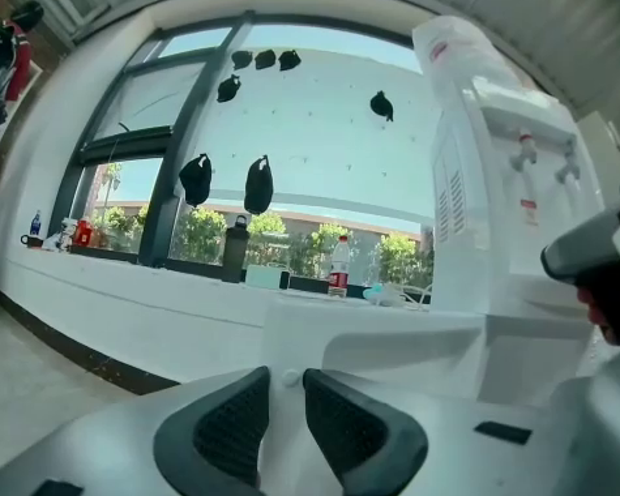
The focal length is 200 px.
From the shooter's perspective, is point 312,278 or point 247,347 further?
point 312,278

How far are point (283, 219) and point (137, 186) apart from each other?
822mm

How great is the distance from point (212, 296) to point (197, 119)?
0.984 m

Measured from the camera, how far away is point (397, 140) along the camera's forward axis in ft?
3.253

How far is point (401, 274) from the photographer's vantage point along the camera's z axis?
0.853 m

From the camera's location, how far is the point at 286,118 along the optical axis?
0.952 meters

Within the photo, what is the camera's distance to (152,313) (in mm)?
409

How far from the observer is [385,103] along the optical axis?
1003 mm

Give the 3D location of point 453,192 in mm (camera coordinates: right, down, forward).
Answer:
(297, -121, 370)

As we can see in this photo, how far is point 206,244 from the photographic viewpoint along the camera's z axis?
0.799m

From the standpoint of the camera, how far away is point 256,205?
828 millimetres

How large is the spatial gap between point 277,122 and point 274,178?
338 mm

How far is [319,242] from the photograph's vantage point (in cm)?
84.6

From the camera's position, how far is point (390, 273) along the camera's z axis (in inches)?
33.47

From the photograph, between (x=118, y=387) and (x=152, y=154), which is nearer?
(x=118, y=387)

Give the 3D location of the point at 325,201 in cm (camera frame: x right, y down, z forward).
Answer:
(7.1, -20.7, 88.4)

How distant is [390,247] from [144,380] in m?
1.039

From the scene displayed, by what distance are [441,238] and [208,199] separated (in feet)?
2.941

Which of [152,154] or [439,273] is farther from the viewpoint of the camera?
[152,154]

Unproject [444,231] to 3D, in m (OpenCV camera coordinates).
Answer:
(0.307, -0.044, 0.418)

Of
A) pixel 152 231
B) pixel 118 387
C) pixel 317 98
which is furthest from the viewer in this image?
pixel 317 98

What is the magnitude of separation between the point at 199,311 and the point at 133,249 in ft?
2.258

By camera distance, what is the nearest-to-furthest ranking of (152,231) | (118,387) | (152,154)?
(118,387) < (152,231) < (152,154)
